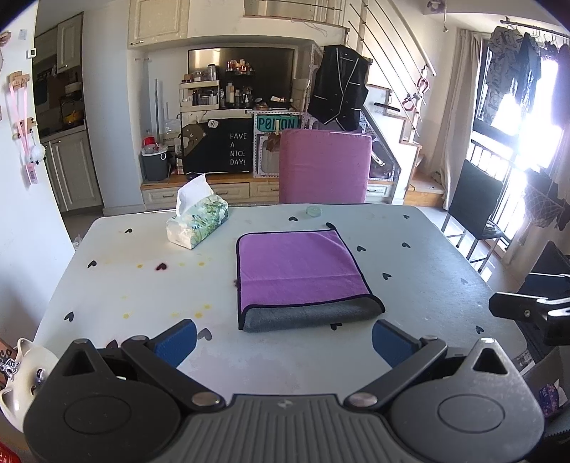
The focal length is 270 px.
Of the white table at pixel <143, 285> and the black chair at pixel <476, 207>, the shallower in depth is the white table.
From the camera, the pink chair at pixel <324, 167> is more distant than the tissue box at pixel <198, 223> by 133 centimetres.
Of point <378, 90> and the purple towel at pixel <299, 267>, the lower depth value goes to the purple towel at pixel <299, 267>.
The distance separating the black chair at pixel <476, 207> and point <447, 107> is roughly 169 centimetres.
